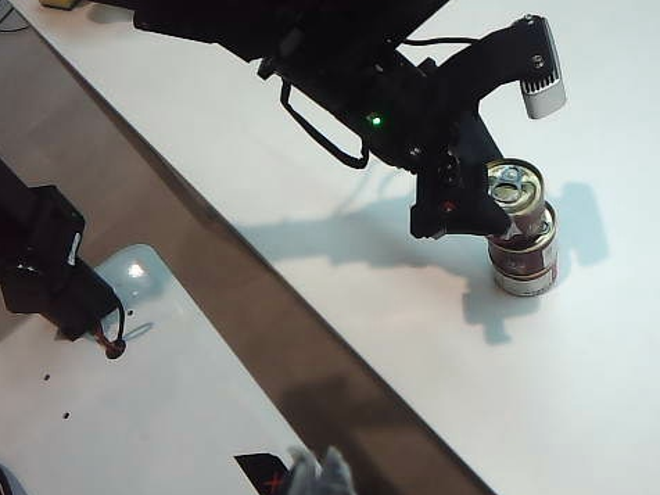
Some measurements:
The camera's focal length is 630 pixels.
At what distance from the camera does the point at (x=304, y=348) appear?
~1.478 meters.
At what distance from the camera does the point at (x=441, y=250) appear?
~0.562 meters.
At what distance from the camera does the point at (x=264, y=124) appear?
~0.724 meters.
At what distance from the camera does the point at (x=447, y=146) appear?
~0.391 meters.
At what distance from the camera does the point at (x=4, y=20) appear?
~2.856 meters.
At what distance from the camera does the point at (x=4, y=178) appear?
~0.507 meters.
